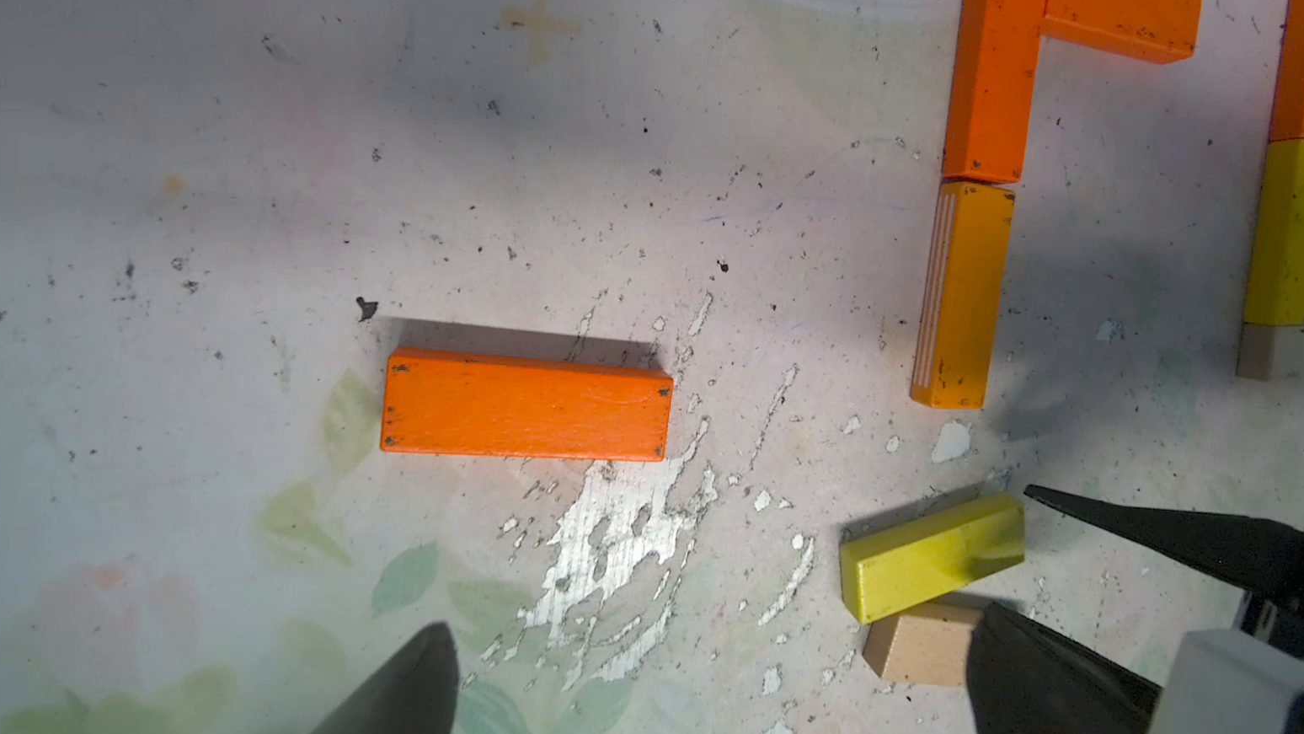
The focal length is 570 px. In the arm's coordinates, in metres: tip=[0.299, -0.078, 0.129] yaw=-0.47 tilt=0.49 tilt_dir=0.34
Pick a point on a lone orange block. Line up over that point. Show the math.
Lone orange block: at (526, 403)
Where the gripper would land: (607, 432)
Offset right in the image ≈ -0.026 m
Offset up in the image ≈ 0.013 m
Image right, in the arm's axes = (cos(yaw), sin(yaw)) = (cos(-0.47), sin(-0.47)) = (0.892, -0.453)
Image up, in the arm's axes = (-sin(yaw), cos(yaw)) = (0.453, 0.892)
Move = offset right × image right + offset up × image up = -0.026 × (0.892, -0.453) + 0.013 × (0.453, 0.892) = (-0.017, 0.023) m
Goal = tip + move = (0.299, -0.078) + (-0.017, 0.023) = (0.282, -0.055) m
Distance to move = √((-0.017)² + 0.023²) = 0.029 m
Lined up before moving (within 0.02 m)? 0.029 ≥ 0.02, so no
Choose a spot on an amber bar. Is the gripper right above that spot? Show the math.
Amber bar: at (966, 293)
Where the gripper would land: (607, 432)
Offset right in the image ≈ 0.147 m
Offset up in the image ≈ 0.039 m
Image right, in the arm's axes = (cos(yaw), sin(yaw)) = (cos(-0.47), sin(-0.47)) = (0.892, -0.453)
Image up, in the arm's axes = (-sin(yaw), cos(yaw)) = (0.453, 0.892)
Move = offset right × image right + offset up × image up = 0.147 × (0.892, -0.453) + 0.039 × (0.453, 0.892) = (0.149, -0.032) m
Goal = tip + move = (0.299, -0.078) + (0.149, -0.032) = (0.448, -0.110) m
Distance to move = √(0.149² + (-0.032)²) = 0.152 m
Lined up (within 0.02 m)? 0.152 ≥ 0.02, so no
